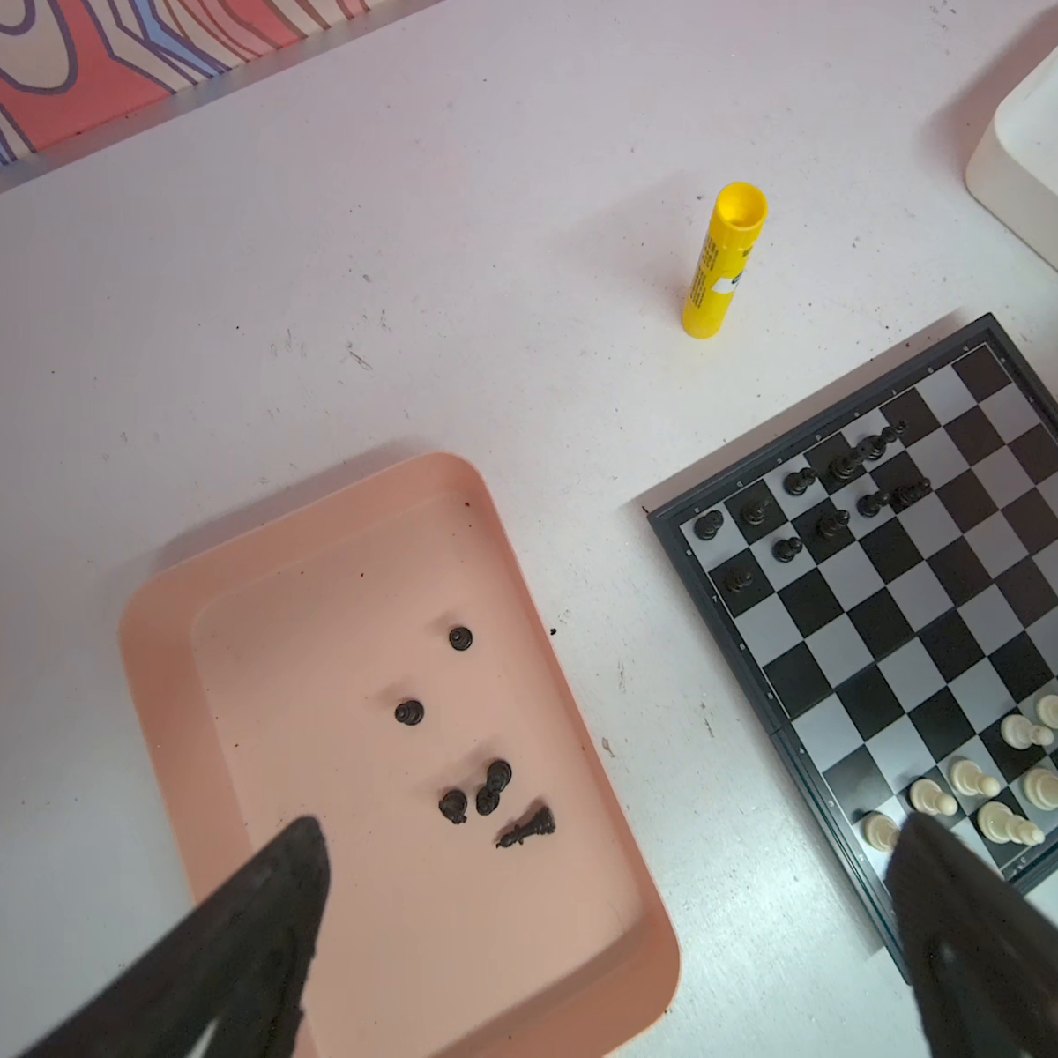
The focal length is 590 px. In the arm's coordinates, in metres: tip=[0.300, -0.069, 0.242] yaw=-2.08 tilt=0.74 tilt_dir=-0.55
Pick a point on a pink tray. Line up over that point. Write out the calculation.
Pink tray: pixel (486, 949)
Going straight down, the gripper lands at: (584, 748)
Gap right in the image ≈ -0.049 m
Gap up in the image ≈ -0.089 m
Image right, in the arm's axes = (cos(yaw), sin(yaw)) = (cos(-2.08), sin(-2.08)) = (-0.487, -0.873)
Image up, in the arm's axes = (-sin(yaw), cos(yaw)) = (0.873, -0.487)
Move = gap right · image right + gap up · image up = -0.049 · (-0.487, -0.873) + (-0.089) · (0.873, -0.487) = (-0.054, 0.086) m
Goal = tip + move = (0.300, -0.069) + (-0.054, 0.086) = (0.246, 0.017) m
Length of the move = √((-0.054)² + 0.086²) = 0.102 m
Lined up before the move (within 0.02 m)? 0.102 ≥ 0.02, so no
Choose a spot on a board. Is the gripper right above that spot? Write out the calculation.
Board: pixel (944, 614)
Going straight down, the gripper lands at: (584, 748)
Gap right in the image ≈ 0.196 m
Gap up in the image ≈ 0.064 m
Image right, in the arm's axes = (cos(yaw), sin(yaw)) = (cos(-2.08), sin(-2.08)) = (-0.487, -0.873)
Image up, in the arm's axes = (-sin(yaw), cos(yaw)) = (0.873, -0.487)
Move = gap right · image right + gap up · image up = 0.196 · (-0.487, -0.873) + 0.064 · (0.873, -0.487) = (-0.040, -0.202) m
Goal = tip + move = (0.300, -0.069) + (-0.040, -0.202) = (0.260, -0.271) m
Length of the move = √((-0.040)² + (-0.202)²) = 0.206 m
Lined up (within 0.02 m)? 0.206 ≥ 0.02, so no
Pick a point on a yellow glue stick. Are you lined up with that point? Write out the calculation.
Yellow glue stick: pixel (738, 211)
Going straight down, the gripper lands at: (584, 748)
Gap right in the image ≈ 0.074 m
Gap up in the image ≈ 0.241 m
Image right, in the arm's axes = (cos(yaw), sin(yaw)) = (cos(-2.08), sin(-2.08)) = (-0.487, -0.873)
Image up, in the arm's axes = (-sin(yaw), cos(yaw)) = (0.873, -0.487)
Move = gap right · image right + gap up · image up = 0.074 · (-0.487, -0.873) + 0.241 · (0.873, -0.487) = (0.174, -0.182) m
Goal = tip + move = (0.300, -0.069) + (0.174, -0.182) = (0.474, -0.251) m
Length of the move = √(0.174² + (-0.182)²) = 0.252 m
Lined up (within 0.02 m)? 0.252 ≥ 0.02, so no
